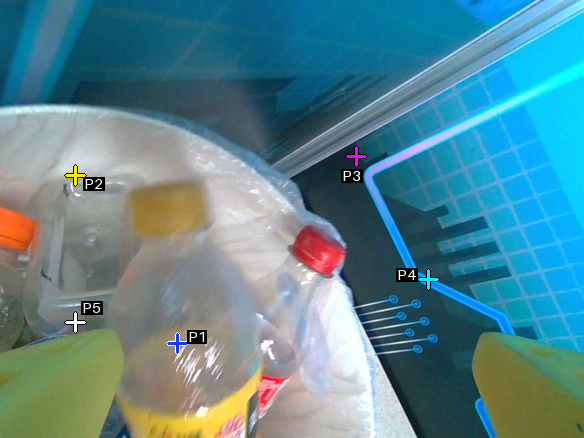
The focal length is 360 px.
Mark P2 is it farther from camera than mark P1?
yes
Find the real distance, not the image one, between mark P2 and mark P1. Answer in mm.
about 111 mm
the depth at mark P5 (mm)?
about 173 mm
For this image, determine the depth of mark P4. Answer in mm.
about 633 mm
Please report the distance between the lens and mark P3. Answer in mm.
about 637 mm
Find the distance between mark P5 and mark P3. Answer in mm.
about 540 mm
